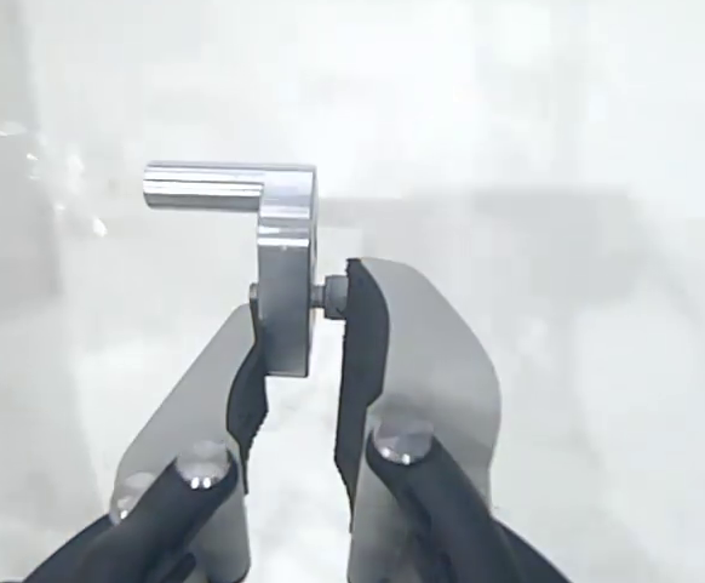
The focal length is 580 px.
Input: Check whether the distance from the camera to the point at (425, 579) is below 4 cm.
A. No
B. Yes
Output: A.
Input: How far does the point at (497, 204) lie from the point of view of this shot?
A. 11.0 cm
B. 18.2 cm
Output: B.
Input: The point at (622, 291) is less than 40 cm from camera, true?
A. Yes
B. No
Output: A.
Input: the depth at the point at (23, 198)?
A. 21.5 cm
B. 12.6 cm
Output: A.
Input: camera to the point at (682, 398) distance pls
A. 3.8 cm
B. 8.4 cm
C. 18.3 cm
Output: C.
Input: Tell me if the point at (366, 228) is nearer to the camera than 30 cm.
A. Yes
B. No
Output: A.
